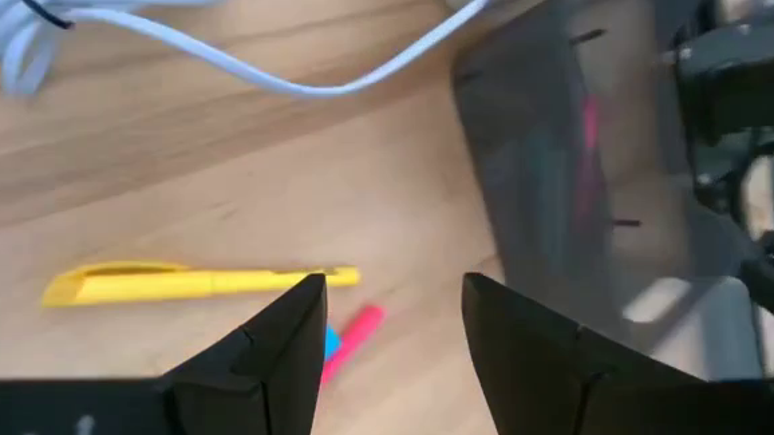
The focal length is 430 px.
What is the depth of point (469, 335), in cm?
10.0
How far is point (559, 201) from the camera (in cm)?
22.4
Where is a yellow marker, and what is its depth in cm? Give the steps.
Location: (115, 283)
Endpoints: (49, 287), (355, 268)
Apparent size = sqrt((355 - 49)^2 + (287 - 268)^2) = 307 px
Real size: about 13.5 cm
Depth = focal length * real size / apparent size = 430 * 13.5 / 307 = 18.9 cm
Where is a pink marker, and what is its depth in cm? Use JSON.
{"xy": [364, 324], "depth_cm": 23.2}
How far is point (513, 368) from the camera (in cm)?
7.9
